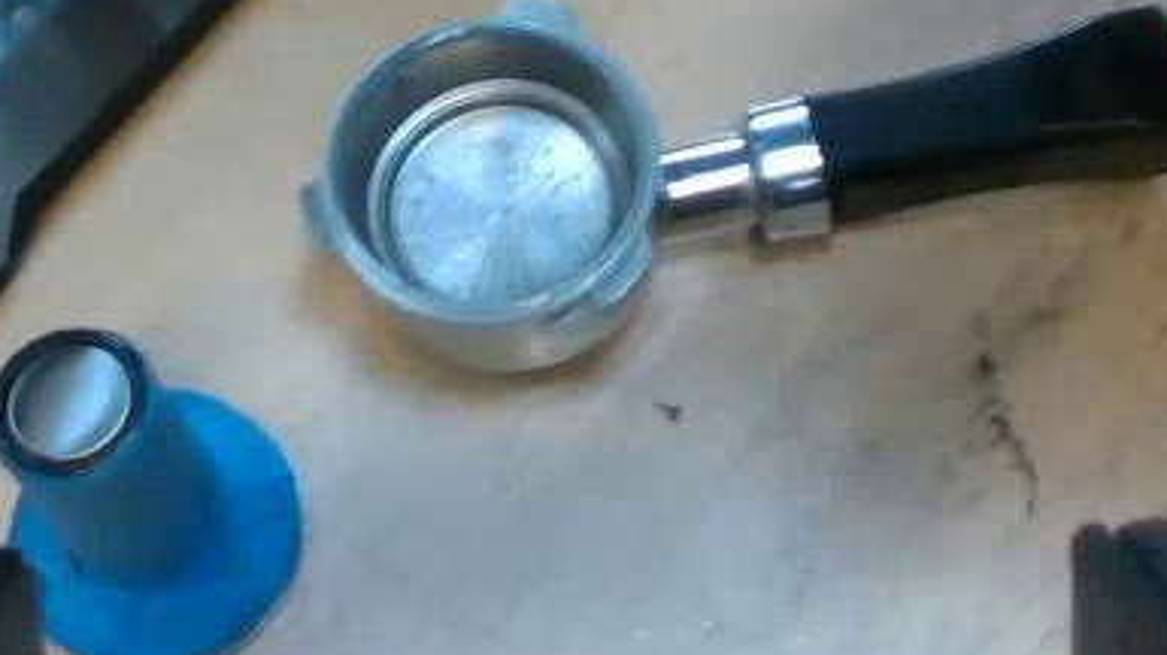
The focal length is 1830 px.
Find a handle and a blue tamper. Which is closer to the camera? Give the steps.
Handle: pixel (1101, 101), depth ~ 33.2 cm
Blue tamper: pixel (159, 529), depth ~ 29.2 cm
Compare the depths: 29.2 < 33.2
Answer: blue tamper
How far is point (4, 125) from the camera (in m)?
0.325
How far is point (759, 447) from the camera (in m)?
0.337
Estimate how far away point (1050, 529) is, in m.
0.328
